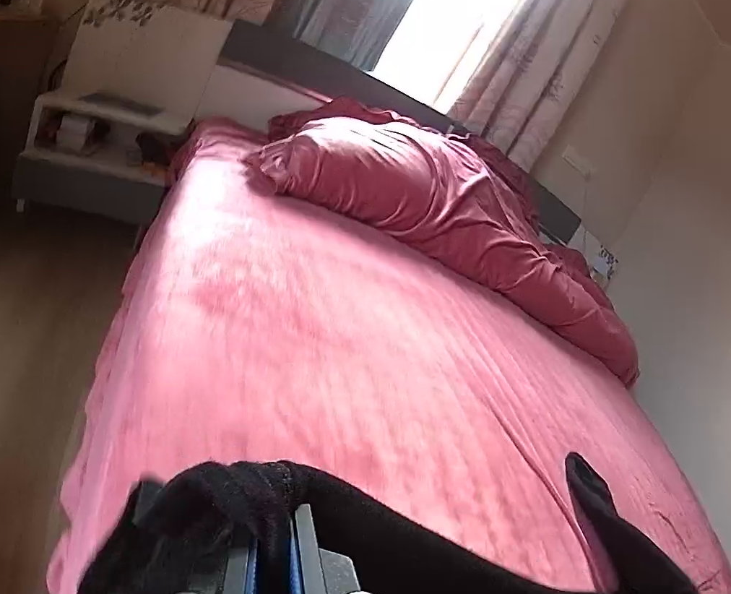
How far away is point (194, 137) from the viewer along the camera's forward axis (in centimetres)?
127.7

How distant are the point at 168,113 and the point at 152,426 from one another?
1533 millimetres

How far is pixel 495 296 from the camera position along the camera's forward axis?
4.161 ft

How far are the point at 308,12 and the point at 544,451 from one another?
1.70 metres

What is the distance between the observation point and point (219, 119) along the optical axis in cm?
150.5

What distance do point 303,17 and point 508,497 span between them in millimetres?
1756

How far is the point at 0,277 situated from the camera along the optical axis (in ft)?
3.06

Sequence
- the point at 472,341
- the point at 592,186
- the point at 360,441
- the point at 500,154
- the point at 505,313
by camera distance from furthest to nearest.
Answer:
the point at 592,186, the point at 500,154, the point at 505,313, the point at 472,341, the point at 360,441

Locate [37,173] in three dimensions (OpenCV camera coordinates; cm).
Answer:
(-103.4, -48.2, 114.6)

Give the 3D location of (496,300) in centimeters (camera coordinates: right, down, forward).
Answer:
(37.2, -0.1, 122.9)

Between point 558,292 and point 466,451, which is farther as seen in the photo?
point 558,292

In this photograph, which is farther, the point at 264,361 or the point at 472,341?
the point at 472,341

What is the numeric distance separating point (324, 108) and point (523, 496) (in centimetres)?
148.0

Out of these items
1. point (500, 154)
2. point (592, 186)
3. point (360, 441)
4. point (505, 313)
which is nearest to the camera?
point (360, 441)

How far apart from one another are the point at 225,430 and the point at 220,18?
1.63 m

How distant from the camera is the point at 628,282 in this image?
91.40 inches

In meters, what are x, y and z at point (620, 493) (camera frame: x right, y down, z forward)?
(0.506, 0.326, 0.686)

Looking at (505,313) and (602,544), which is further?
(505,313)

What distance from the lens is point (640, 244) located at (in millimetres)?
2333

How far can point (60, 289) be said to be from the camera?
1.03 metres

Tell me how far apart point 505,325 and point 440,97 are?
1.19 m

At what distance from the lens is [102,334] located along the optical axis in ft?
3.19

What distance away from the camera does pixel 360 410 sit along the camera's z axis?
1.509ft
